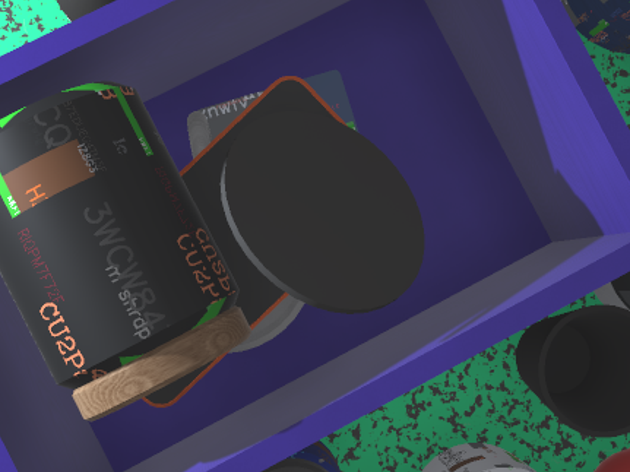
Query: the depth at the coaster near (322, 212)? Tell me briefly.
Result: The coaster near (322, 212) appears at a camera distance of 46.4 centimetres.
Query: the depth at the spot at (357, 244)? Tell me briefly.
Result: The spot at (357, 244) appears at a camera distance of 46.5 centimetres.
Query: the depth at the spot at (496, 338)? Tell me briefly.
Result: The spot at (496, 338) appears at a camera distance of 45.2 centimetres.
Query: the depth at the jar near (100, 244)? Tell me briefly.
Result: The jar near (100, 244) appears at a camera distance of 42.5 centimetres.
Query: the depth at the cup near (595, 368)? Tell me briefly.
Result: The cup near (595, 368) appears at a camera distance of 61.1 centimetres.
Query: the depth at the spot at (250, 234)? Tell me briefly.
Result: The spot at (250, 234) appears at a camera distance of 43.9 centimetres.
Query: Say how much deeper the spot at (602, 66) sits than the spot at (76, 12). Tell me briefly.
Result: The spot at (602, 66) is farther from the camera than the spot at (76, 12) by 11.2 centimetres.
